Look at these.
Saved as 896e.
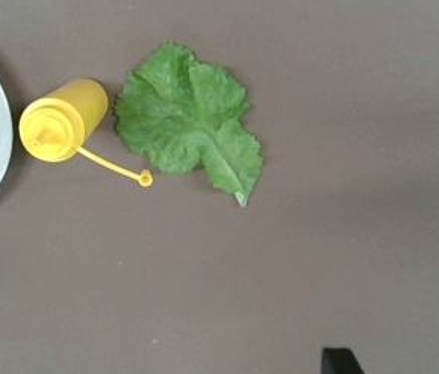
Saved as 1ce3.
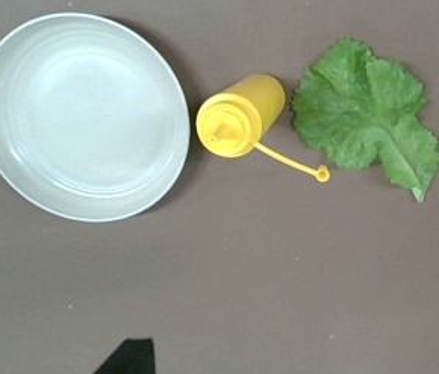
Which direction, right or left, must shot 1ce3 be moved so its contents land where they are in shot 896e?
Left

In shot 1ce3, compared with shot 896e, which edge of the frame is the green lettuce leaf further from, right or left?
Left

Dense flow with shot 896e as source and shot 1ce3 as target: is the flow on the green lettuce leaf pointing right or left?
Right

